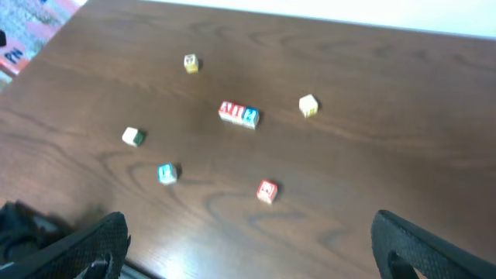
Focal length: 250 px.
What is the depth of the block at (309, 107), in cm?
56.6
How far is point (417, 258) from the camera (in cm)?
6.6
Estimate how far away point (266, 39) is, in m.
0.702
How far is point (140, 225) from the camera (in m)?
0.520
